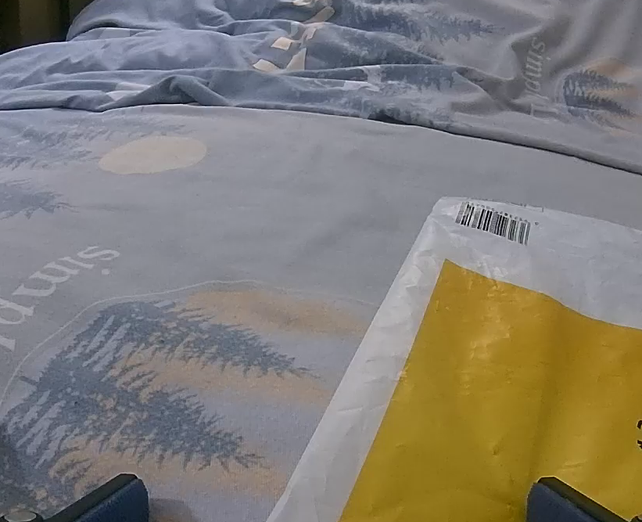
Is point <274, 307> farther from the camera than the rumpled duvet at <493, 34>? No.
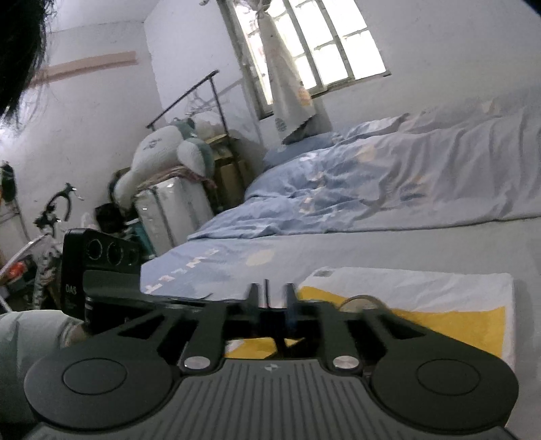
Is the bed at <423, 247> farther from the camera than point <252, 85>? No.
